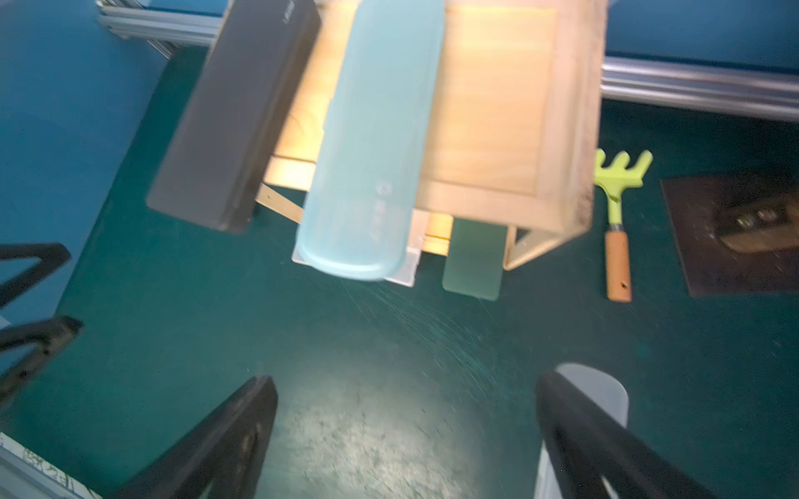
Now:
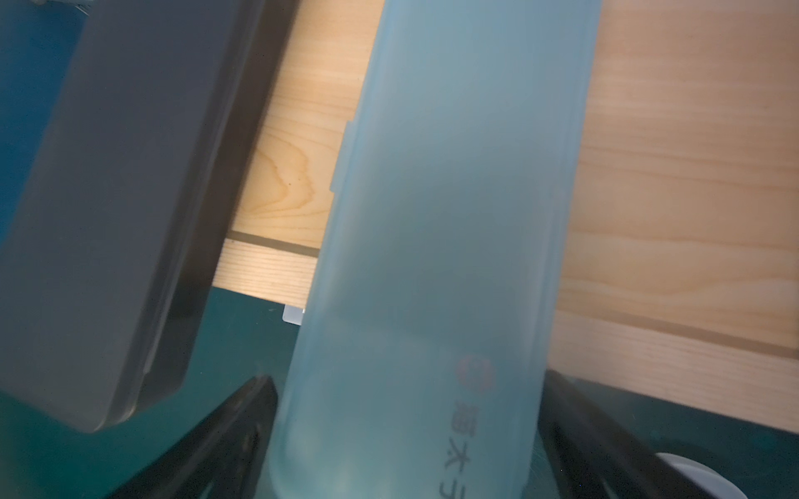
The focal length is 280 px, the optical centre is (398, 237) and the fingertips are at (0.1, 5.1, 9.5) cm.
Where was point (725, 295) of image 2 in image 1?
[506, 175]
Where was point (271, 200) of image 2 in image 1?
[295, 138]
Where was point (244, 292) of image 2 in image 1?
[279, 182]
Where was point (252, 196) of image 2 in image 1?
[286, 137]
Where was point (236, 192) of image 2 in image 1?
[278, 133]
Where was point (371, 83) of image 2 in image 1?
[341, 81]
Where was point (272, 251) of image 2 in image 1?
[294, 162]
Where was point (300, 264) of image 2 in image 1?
[308, 167]
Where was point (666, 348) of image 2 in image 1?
[476, 195]
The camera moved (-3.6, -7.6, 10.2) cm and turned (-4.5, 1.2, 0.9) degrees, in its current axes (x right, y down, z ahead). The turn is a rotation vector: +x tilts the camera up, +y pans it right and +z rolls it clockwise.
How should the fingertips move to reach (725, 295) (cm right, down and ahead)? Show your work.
In image 1: (506, 175)
Lens distortion: small
With the camera's turn undone = (506, 175) rotated by (4.5, -1.2, -0.9) degrees = (500, 150)
Shift in x = 500 - 725 = -225 px
Pixels from centre = 500 - 398 = 102 px
Depth = (focal length × move right - pixels from centre × move ahead) / shift = (280 × (-3.6) - 102 × 10.2) / (-225) = (-1008 - 1040.4) / (-225) = -2048.4 / (-225) = 9.1 cm
Right of the camera = (x - centre x) × depth / focal length = (725 - 398) × 9.1 / 280 = 10.6 cm
Down from the camera = (y - centre y) × depth / focal length = (295 - 237) × 9.1 / 280 = 1.9 cm
From the fingertips = (right, down, depth) - fingertips = (10.6, 1.9, 9.1) - (0.1, 5.1, 9.5) = (10.5, -3.2, -0.4) cm
Would closing now pinch that exact spot? no
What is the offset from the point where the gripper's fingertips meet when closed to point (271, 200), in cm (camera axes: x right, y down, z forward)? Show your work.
In image 1: (295, 138)
Lens distortion: small, but non-square pixels can throw off triangulation
Depth by eye ≈ 11.6 cm
Right of the camera = (x - centre x) × depth / focal length = (271 - 398) × 11.6 / 280 = -5.3 cm
Down from the camera = (y - centre y) × depth / focal length = (200 - 237) × 11.6 / 280 = -1.5 cm
From the fingertips = (right, down, depth) - fingertips = (-5.3, -1.5, 11.6) - (0.1, 5.1, 9.5) = (-5.4, -6.6, 2.1) cm
Would closing now pinch that exact spot? no
